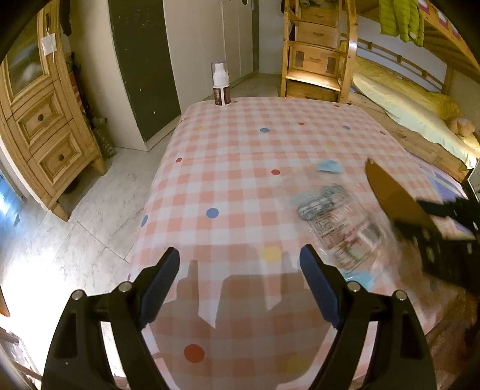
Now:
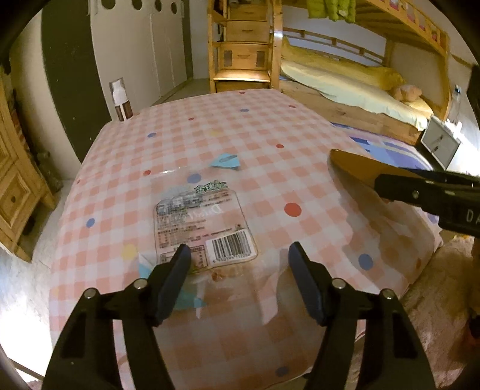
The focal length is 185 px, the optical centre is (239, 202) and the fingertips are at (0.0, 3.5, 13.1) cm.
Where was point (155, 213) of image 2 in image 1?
[298, 218]
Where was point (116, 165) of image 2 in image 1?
[233, 154]
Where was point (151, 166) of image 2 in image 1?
[278, 166]
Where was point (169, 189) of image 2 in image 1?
[305, 195]
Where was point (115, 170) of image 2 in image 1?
[232, 159]
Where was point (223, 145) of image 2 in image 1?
[342, 162]
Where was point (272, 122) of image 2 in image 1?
[373, 148]
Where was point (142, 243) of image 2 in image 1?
[288, 248]
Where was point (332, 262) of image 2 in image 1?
[414, 284]
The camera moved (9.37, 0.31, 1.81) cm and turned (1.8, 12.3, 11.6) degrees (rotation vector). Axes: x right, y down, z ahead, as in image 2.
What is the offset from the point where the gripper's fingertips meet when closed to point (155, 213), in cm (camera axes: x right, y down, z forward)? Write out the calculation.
Same point in image 1: (298, 218)
Lens distortion: too large to triangulate
Estimated depth ≈ 15.2 cm
Right of the camera ≈ -7.4 cm
Down from the camera ≈ 0.9 cm
From the fingertips = (right, down, depth) − fingertips = (-7.4, 0.9, 15.2) − (0.0, 3.5, 13.1) = (-7.4, -2.6, 2.1) cm
Between the fingers? no
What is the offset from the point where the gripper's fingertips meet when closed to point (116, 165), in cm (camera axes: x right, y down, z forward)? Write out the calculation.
Same point in image 1: (233, 154)
Lens distortion: too large to triangulate
Estimated depth ≈ 20.3 cm
Right of the camera ≈ -16.2 cm
Down from the camera ≈ -5.0 cm
From the fingertips = (right, down, depth) − fingertips = (-16.2, -5.0, 20.3) − (0.0, 3.5, 13.1) = (-16.2, -8.5, 7.2) cm
Between the fingers? no
